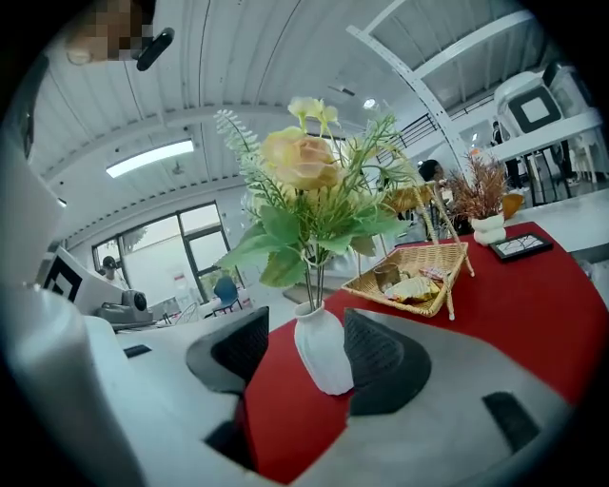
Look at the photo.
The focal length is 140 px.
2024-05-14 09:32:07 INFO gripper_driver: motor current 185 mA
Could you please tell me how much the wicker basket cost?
Sorry, the photo can't show that.

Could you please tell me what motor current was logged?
185 mA

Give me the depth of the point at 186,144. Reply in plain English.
About 1.2 m.

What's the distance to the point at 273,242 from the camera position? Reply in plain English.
0.1 m from the camera.

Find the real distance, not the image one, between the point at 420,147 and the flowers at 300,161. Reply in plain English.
Close to 6.1 m.

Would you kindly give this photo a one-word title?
Bouquet

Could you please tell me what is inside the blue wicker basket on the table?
The wicker basket is actually tan rather than blue, and it holds a few small items, including something with a yellow wrapper.

